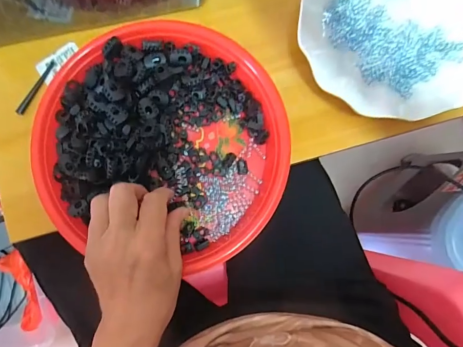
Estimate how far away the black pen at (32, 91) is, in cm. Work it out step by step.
Edge pixels: (54, 60), (18, 114)
True size across the line of sight ≈ 6.8 cm
Apparent size = sqrt((54 - 18)^2 + (114 - 60)^2) = 65 px
Focal length ≈ 330 px
Depth = focal length * true size / apparent size = 330 * 6.8 / 65 = 34.5 cm
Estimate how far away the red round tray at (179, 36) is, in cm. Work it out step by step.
Edge pixels: (29, 148), (290, 148)
True size across the line of sight ≈ 25.2 cm
Apparent size = 290 - 29 = 261 px
Depth = focal length * true size / apparent size = 330 * 25.2 / 261 = 31.9 cm
